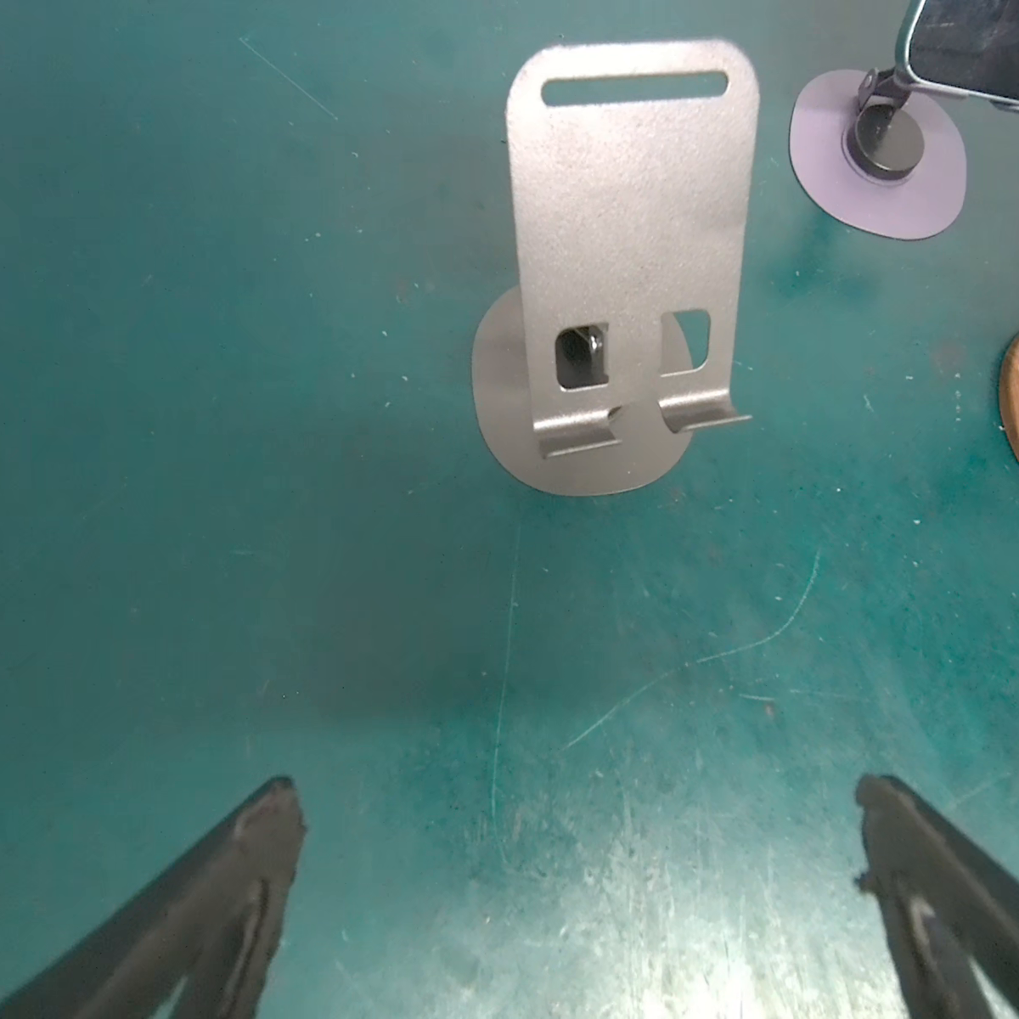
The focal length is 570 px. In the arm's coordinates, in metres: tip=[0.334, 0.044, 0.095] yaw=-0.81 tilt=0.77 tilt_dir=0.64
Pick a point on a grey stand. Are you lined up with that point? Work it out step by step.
Grey stand: at (631, 178)
Where the gripper would land if lowered vertically: (543, 757)
Gap right in the picture: about 0.014 m
Gap up in the picture: about 0.123 m
Picture right, in the arm's axes = (cos(yaw), sin(yaw)) = (cos(-0.81), sin(-0.81)) = (0.689, -0.724)
Picture up, in the arm's axes = (-sin(yaw), cos(yaw)) = (0.724, 0.689)
Move = gap right * picture right + gap up * picture up = 0.014 * (0.689, -0.724) + 0.123 * (0.724, 0.689) = (0.099, 0.075) m
New position = tip + move = (0.334, 0.044) + (0.099, 0.075) = (0.433, 0.119) m
Length of the move = sqrt(0.099^2 + 0.075^2) = 0.124 m
Lined up (within 0.02 m)? 0.124 >= 0.02, so no
